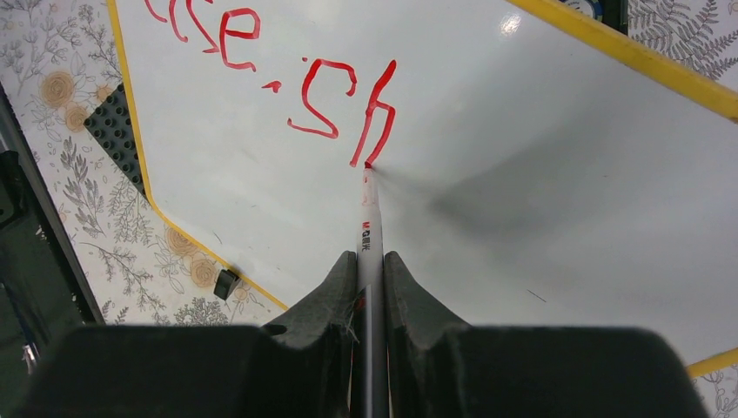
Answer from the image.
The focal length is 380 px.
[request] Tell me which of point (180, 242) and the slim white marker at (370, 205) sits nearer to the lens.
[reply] slim white marker at (370, 205)
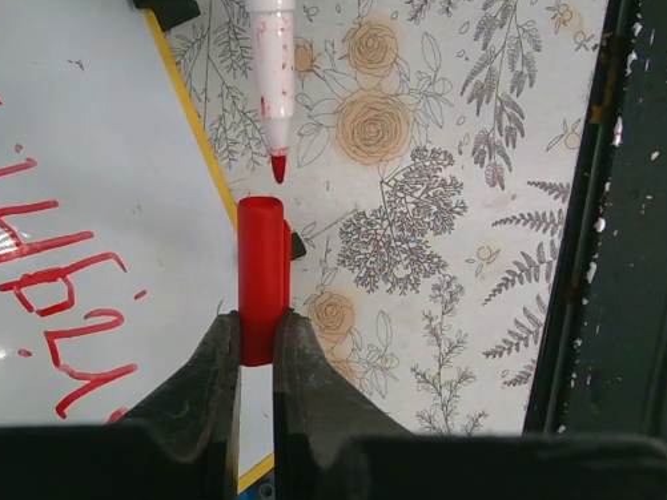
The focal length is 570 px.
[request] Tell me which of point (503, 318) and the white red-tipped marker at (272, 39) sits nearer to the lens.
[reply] white red-tipped marker at (272, 39)
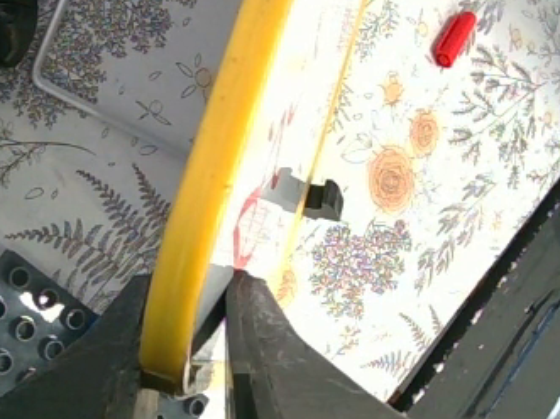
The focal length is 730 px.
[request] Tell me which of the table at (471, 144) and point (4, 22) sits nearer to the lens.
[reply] point (4, 22)
